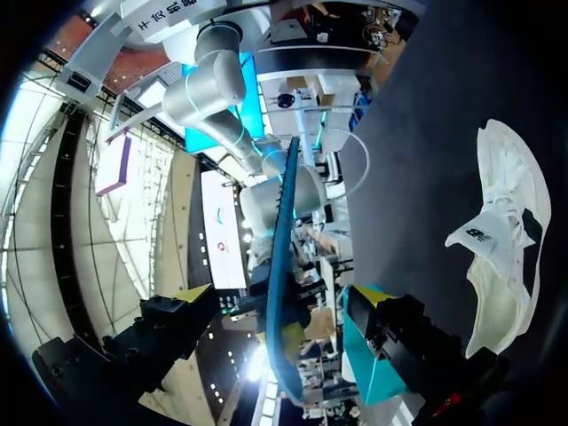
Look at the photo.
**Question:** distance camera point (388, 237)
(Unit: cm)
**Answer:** It's roughly 54.3 centimeters from the lens.

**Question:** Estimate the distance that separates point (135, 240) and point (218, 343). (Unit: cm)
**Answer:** I get 475.8 centimeters.

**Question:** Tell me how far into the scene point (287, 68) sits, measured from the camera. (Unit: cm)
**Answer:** Maybe 141.5 centimeters.

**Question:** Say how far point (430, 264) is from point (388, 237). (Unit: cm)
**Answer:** It's about 22.8 centimeters.

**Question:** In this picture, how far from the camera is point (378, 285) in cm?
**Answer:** I'd say 63.0 centimeters.

